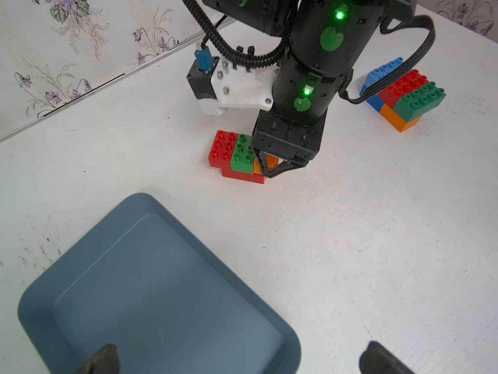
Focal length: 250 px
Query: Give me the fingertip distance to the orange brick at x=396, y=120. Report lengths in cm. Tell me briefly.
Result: The fingertips are 41.9 centimeters from the orange brick at x=396, y=120.
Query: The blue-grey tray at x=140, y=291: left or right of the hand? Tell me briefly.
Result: Left, no doubt.
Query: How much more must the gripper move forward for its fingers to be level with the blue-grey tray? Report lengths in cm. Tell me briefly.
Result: 17.2 centimeters or so.
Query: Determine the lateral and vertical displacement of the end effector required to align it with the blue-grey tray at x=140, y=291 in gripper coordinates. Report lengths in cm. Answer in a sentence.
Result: It's 12.6 centimeters left and 12.9 centimeters down in the gripper's frame.
